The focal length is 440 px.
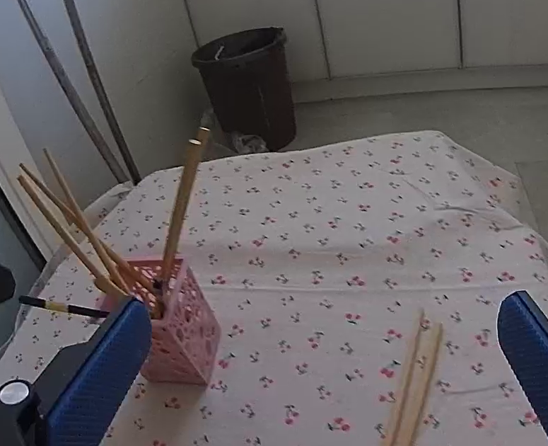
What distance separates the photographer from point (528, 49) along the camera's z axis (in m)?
1.037

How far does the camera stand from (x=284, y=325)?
41.2 centimetres

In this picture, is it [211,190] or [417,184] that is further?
[211,190]

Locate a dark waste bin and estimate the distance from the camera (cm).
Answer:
(248, 88), 103.9 cm

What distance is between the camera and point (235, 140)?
1.104 m

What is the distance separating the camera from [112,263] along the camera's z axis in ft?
1.189

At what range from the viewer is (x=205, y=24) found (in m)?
1.226

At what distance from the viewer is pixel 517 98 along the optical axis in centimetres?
110.7

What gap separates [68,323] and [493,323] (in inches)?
18.18

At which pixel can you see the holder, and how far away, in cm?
[181, 335], 34.6 cm

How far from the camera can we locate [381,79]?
1228 mm

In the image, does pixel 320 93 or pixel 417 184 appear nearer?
pixel 417 184

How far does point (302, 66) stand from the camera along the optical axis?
1.255 meters

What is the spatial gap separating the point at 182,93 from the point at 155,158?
25.0cm

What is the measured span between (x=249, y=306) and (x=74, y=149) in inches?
21.71

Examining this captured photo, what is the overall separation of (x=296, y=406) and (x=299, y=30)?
1098mm

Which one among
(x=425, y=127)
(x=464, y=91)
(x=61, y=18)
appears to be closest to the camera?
(x=61, y=18)

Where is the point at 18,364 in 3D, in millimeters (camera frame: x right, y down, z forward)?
(-309, 175, 439)

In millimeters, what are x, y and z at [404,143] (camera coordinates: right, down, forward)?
(183, -111, 586)
